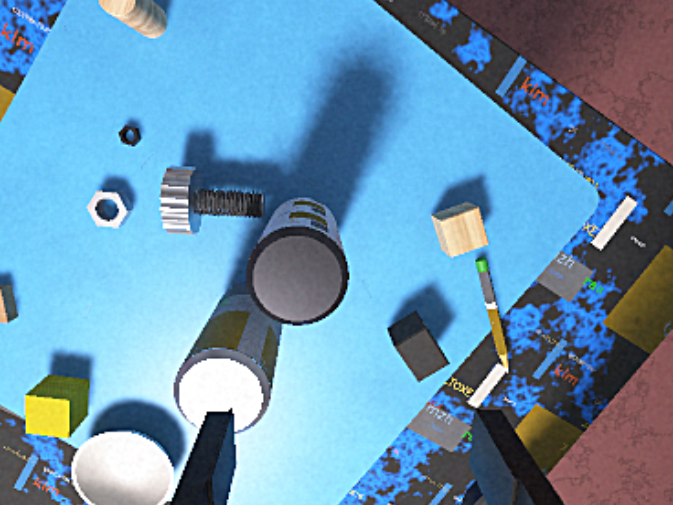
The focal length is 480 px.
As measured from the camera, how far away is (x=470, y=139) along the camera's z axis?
36.1cm

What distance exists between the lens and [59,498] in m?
0.417

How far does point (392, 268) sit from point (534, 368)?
15.4cm

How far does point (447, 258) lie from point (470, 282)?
29 mm

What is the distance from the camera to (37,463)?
1.338 feet

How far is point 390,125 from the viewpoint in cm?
35.6

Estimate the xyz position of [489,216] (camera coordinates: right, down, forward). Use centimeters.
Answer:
(11.8, -2.7, 37.5)

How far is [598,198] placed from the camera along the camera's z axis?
0.378 meters

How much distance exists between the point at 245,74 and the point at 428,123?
0.137 m

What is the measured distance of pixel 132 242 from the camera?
366mm

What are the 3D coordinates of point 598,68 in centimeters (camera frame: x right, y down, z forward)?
(64.9, -45.3, 121.7)

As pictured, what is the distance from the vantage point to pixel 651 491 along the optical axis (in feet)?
4.959

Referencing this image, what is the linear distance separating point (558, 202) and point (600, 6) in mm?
1083

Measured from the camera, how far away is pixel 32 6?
32.8cm
